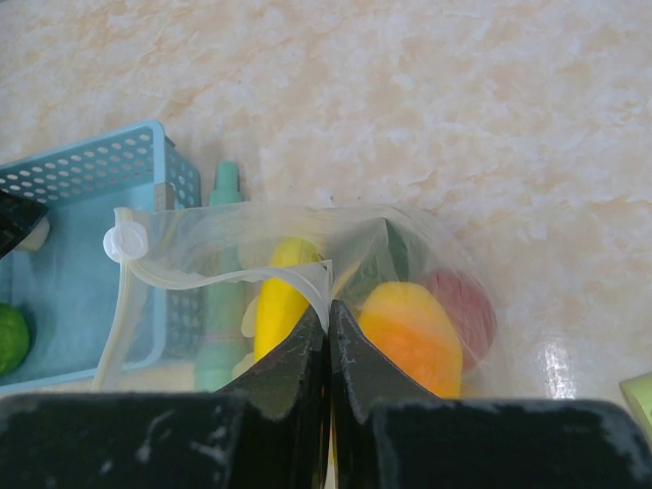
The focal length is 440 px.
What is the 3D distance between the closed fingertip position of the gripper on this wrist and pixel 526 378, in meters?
0.239

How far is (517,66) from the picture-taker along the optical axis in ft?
1.285

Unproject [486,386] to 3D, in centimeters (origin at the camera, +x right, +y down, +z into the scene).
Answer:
(12.1, 10.7, 32.7)

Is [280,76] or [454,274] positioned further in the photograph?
[280,76]

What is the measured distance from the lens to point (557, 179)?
0.354 meters

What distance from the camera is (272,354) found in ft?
0.318

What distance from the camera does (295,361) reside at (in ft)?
0.301

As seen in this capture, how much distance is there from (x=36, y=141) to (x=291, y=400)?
60.7 cm

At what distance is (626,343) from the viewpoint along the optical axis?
307 mm

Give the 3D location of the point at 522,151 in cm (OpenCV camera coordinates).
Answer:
(16.7, -7.9, 36.9)

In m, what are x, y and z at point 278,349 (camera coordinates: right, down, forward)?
(-0.011, 0.024, 0.100)

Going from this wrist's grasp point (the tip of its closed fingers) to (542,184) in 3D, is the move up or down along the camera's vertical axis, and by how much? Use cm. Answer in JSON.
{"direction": "up", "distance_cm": 7.1}

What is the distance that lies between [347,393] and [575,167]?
354 millimetres

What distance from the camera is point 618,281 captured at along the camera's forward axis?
1.050 ft

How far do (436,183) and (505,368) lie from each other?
161mm

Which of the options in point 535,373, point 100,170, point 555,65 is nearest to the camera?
point 535,373

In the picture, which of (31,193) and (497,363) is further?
(31,193)

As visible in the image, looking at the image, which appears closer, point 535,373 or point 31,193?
point 535,373

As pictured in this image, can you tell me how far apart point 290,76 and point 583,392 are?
1.276 feet

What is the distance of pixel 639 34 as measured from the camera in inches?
14.50

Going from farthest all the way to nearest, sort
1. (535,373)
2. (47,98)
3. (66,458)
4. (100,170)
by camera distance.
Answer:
(47,98) > (100,170) > (535,373) > (66,458)

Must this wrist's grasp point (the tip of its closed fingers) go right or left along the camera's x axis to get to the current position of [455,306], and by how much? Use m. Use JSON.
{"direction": "right", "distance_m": 0.099}

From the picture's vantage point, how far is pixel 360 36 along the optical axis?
1.477 feet

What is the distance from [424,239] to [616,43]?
0.796ft

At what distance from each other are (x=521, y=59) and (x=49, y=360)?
538mm

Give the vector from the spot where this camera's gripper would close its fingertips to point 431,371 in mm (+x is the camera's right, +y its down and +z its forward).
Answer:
(56, 46, 84)

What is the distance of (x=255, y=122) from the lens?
0.457m
